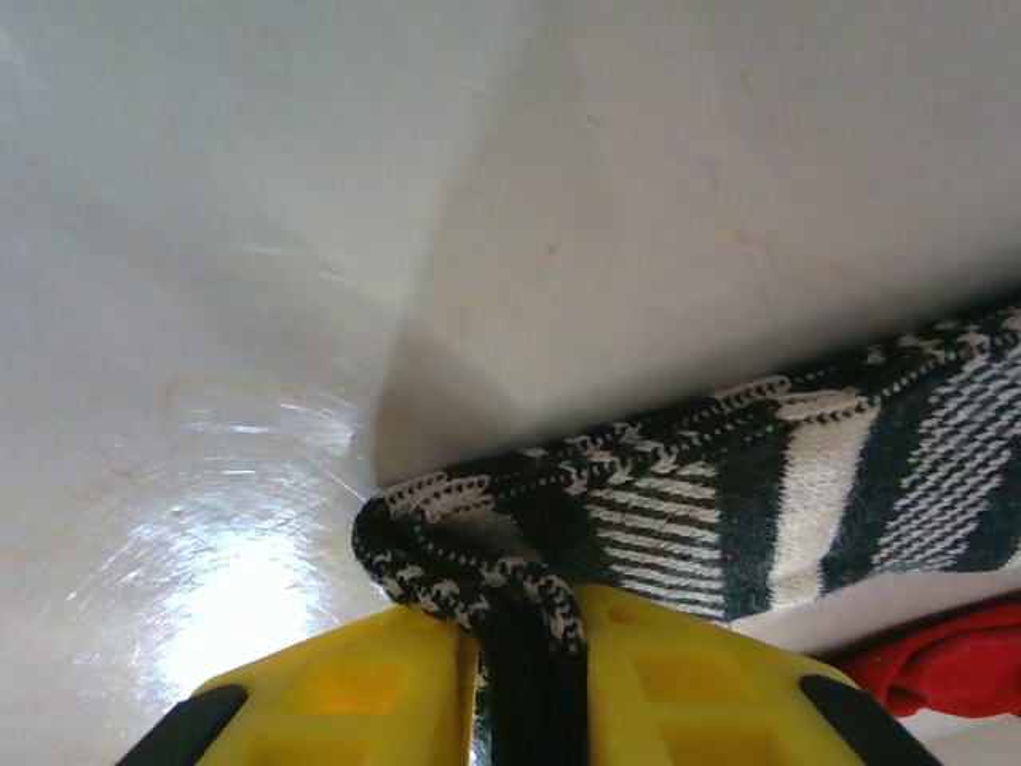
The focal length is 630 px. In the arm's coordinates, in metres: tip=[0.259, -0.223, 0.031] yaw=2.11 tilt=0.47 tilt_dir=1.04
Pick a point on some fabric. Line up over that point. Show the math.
Fabric: at (954, 666)
Where the gripper would land: (500, 535)
Offset right in the picture ≈ 0.144 m
Offset up in the picture ≈ -0.126 m
Picture right, in the arm's axes = (cos(yaw), sin(yaw)) = (cos(2.11), sin(2.11)) = (-0.513, 0.858)
Picture up, in the arm's axes = (-sin(yaw), cos(yaw)) = (-0.858, -0.513)
Move = offset right * picture right + offset up * picture up = 0.144 * (-0.513, 0.858) + (-0.126) * (-0.858, -0.513) = (0.034, 0.188) m
New position = tip + move = (0.259, -0.223) + (0.034, 0.188) = (0.293, -0.035) m
Length of the move = sqrt(0.034^2 + 0.188^2) = 0.191 m
Lined up before moving (within 0.02 m)? 0.191 >= 0.02, so no
